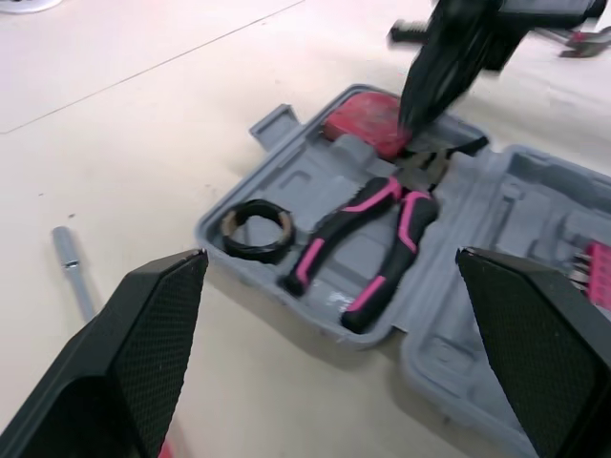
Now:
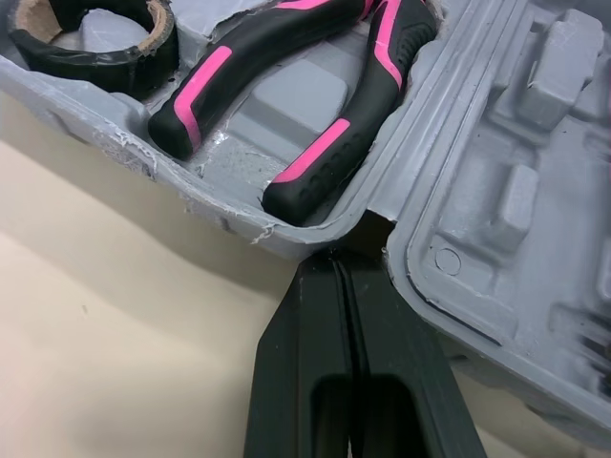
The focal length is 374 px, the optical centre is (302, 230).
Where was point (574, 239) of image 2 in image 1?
[462, 296]
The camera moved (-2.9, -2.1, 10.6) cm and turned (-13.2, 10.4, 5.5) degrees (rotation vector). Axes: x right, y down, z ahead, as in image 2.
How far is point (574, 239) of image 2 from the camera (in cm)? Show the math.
Same point in image 1: (462, 296)
Lens distortion: too large to triangulate
Depth by eye ~ 10.4 cm
